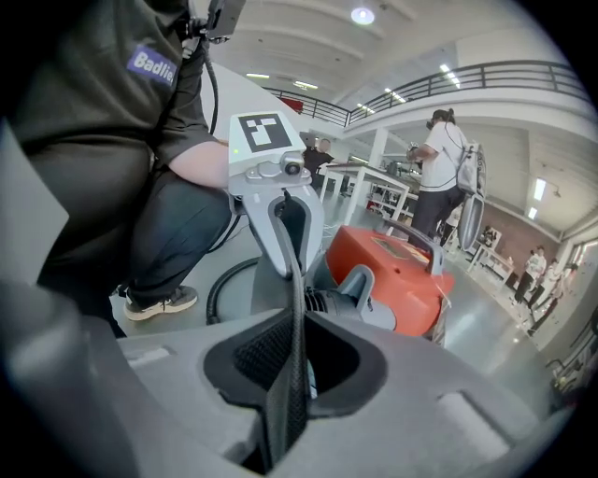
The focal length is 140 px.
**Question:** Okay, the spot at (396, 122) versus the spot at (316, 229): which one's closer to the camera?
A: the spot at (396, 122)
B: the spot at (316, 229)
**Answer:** B: the spot at (316, 229)

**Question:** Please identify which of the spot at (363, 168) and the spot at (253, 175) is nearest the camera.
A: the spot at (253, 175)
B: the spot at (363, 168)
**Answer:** A: the spot at (253, 175)

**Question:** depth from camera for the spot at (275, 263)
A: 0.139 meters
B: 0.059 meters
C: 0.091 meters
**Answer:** A: 0.139 meters

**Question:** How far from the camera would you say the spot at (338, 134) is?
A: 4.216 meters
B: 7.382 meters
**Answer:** A: 4.216 meters

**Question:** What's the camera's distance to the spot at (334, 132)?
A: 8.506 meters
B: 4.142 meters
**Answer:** B: 4.142 meters

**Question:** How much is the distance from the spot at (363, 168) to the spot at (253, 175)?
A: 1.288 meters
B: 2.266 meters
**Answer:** A: 1.288 meters

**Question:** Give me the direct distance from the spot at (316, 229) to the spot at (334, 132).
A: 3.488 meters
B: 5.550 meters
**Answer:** B: 5.550 meters

